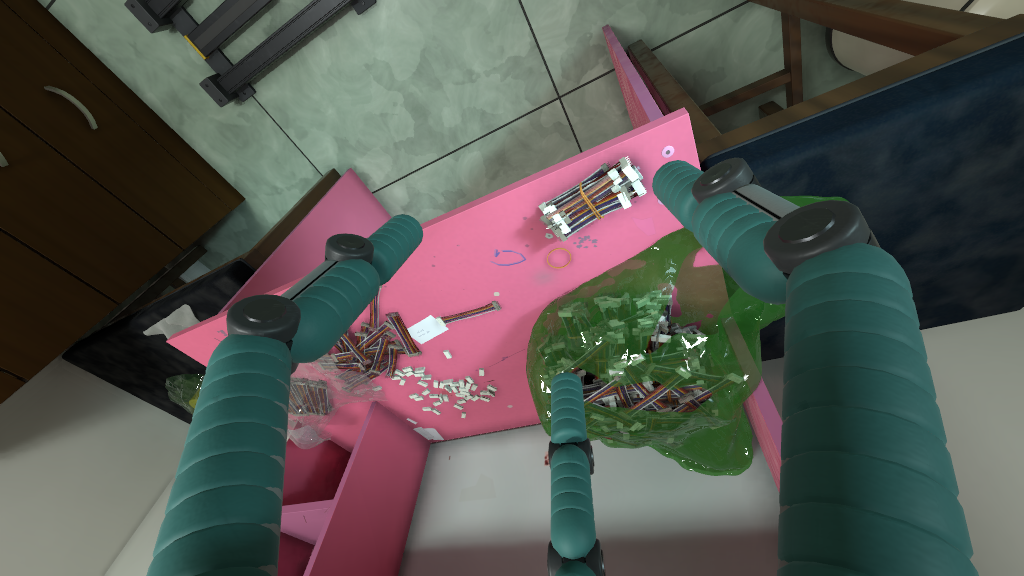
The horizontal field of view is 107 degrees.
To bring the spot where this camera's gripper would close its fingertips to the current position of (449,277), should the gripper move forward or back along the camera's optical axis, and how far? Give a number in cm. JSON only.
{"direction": "forward", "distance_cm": 36.7}

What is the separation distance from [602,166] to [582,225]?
66 millimetres

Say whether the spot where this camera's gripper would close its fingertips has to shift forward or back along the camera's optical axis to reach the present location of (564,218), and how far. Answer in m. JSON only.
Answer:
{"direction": "forward", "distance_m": 0.260}

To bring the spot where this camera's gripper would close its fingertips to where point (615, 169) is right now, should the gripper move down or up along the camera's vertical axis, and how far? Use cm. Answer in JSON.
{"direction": "up", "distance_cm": 11.6}

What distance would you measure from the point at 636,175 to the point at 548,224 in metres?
0.11

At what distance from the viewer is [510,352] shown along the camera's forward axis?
0.63 metres

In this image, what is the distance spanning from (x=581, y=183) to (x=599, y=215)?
4.0 cm

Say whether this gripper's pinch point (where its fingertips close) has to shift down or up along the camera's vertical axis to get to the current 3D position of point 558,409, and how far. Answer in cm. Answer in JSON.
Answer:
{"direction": "down", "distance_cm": 5.9}

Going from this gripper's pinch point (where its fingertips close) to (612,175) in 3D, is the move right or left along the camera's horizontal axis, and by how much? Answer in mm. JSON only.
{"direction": "right", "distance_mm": 87}

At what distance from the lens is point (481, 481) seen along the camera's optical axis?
0.75m

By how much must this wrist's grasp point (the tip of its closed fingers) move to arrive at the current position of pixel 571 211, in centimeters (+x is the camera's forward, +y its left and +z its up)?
(25.6, -5.1, 8.1)

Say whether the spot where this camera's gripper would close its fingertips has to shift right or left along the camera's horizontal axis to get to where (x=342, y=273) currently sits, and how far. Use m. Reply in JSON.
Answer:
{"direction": "left", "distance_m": 0.064}

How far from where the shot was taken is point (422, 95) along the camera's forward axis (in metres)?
1.09

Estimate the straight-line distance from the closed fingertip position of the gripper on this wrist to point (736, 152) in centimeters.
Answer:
38.3

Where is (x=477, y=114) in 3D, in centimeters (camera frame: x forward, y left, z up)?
(111.0, 9.9, 50.0)

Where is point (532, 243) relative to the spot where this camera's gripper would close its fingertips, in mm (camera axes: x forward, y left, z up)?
(317, -12, 53)

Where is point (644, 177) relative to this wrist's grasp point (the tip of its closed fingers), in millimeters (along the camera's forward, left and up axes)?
(246, -128, 115)

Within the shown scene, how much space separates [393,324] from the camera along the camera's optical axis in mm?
602

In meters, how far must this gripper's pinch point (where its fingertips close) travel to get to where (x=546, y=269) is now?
0.34

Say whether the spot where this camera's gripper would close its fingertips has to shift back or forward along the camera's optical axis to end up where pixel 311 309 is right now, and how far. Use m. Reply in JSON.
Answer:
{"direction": "back", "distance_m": 0.069}
